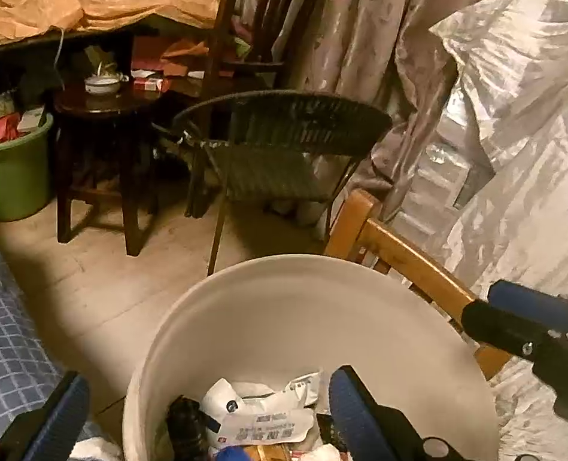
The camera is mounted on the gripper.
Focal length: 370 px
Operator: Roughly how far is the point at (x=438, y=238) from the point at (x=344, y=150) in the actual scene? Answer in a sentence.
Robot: They're about 386 mm apart.
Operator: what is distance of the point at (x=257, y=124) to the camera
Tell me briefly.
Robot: Roughly 673 mm from the viewpoint.
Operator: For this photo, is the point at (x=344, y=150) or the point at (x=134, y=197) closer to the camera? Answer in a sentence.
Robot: It's the point at (x=344, y=150).
